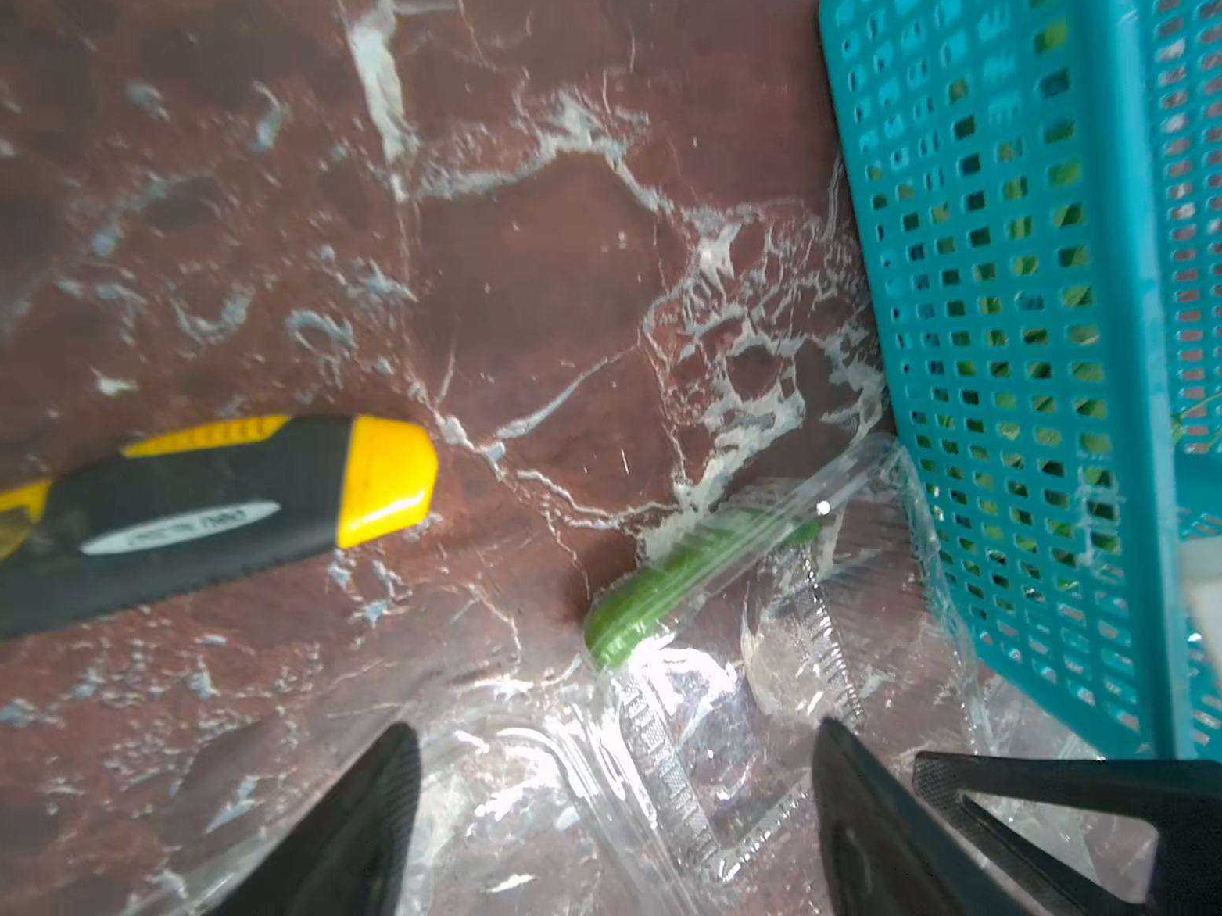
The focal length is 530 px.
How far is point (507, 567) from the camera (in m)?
0.176
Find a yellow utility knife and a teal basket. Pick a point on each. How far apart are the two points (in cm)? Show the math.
Yellow utility knife: at (210, 503), depth ≈ 12.3 cm
Teal basket: at (1101, 139), depth ≈ 13.0 cm
Gap across the image ≈ 23.2 cm
Depth gap = 13.0 - 12.3 = 0.7 cm
Total distance = √(gap across the image² + depth gap²) = √(23.2² + 0.7²) = 23.2 cm
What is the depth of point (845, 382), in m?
0.234
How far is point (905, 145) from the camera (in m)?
0.189
